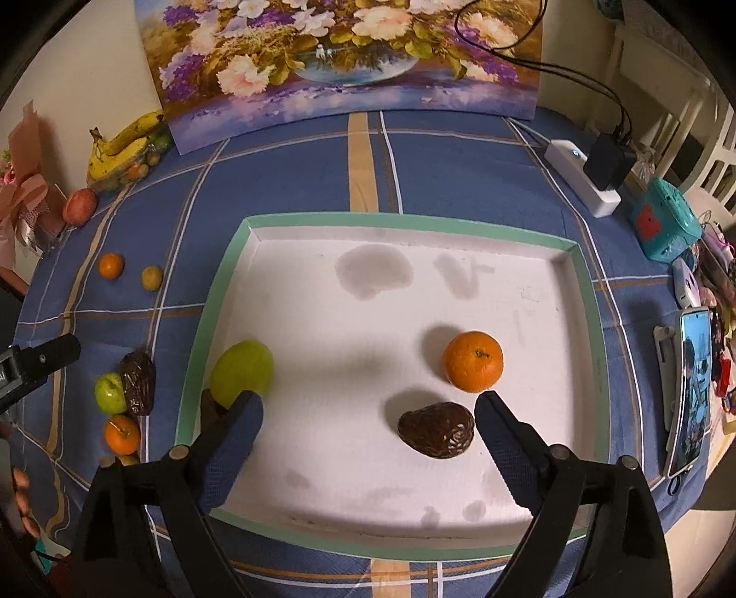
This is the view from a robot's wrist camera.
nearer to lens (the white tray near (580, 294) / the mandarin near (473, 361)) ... the mandarin
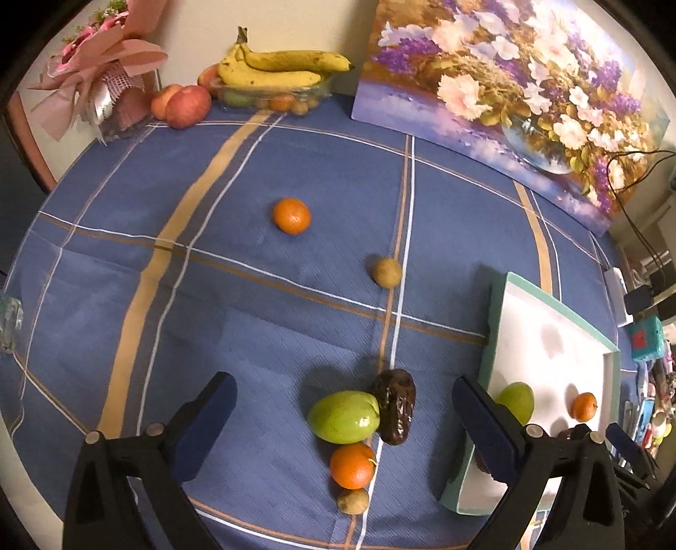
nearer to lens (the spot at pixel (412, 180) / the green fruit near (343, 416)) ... the green fruit near (343, 416)
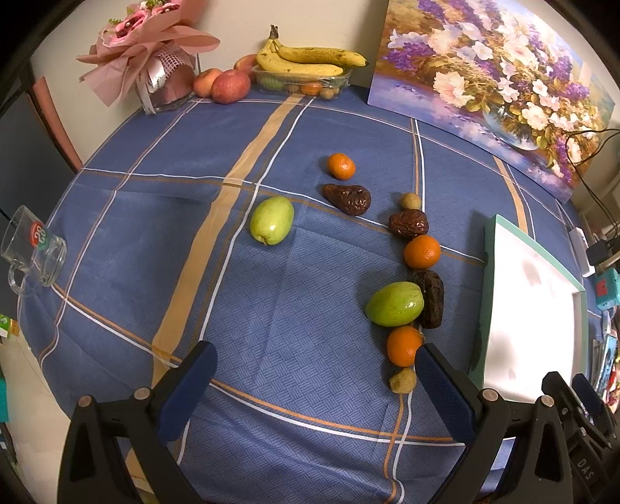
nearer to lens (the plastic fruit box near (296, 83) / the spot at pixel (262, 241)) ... the spot at pixel (262, 241)
